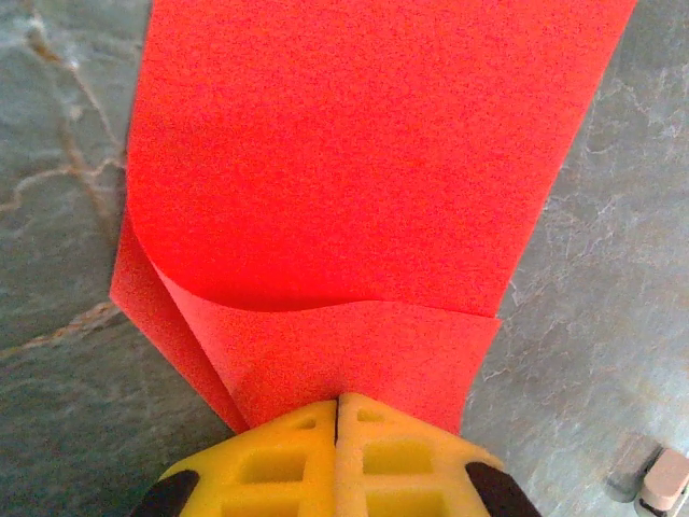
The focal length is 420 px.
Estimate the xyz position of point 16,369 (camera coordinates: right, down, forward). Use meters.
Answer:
(-0.041, 0.014, 0.053)

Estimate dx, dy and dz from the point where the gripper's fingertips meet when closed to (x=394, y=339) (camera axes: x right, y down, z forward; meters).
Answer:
(0.011, -0.017, 0.001)

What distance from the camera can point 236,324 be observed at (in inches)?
2.75

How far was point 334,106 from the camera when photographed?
6.8cm

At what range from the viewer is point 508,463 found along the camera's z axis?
0.165 m

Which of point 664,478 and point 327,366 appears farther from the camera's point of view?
point 664,478

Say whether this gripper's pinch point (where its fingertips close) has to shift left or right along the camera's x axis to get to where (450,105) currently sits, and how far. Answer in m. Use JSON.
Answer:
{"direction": "right", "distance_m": 0.020}

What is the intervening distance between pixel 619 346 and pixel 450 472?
0.190m

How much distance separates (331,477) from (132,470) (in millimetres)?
33

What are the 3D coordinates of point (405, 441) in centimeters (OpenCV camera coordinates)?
(1.1, 3.0, 7.1)

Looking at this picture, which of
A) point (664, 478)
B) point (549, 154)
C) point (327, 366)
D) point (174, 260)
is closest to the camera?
point (174, 260)

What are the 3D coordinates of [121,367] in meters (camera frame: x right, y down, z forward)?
(-0.032, 0.016, 0.061)

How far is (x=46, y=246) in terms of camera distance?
0.051 meters

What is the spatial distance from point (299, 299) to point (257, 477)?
0.030 meters

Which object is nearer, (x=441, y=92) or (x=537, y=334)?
(x=441, y=92)

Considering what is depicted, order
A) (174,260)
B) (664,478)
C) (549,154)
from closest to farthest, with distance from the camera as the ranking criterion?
1. (174,260)
2. (549,154)
3. (664,478)

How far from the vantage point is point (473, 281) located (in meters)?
0.106

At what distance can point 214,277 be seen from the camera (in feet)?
0.219

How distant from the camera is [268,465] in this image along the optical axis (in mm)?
73

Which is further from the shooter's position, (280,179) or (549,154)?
(549,154)

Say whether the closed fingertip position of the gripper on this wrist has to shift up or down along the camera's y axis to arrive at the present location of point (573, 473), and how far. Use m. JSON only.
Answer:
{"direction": "down", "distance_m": 0.081}

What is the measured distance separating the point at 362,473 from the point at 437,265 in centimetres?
4.9

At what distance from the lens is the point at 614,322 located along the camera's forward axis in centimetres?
19.0

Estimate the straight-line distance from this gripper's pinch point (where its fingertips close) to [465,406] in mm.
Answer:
52

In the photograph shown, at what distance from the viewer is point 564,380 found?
0.174m

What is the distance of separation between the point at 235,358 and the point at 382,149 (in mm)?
45

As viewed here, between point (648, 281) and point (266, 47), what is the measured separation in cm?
21.7
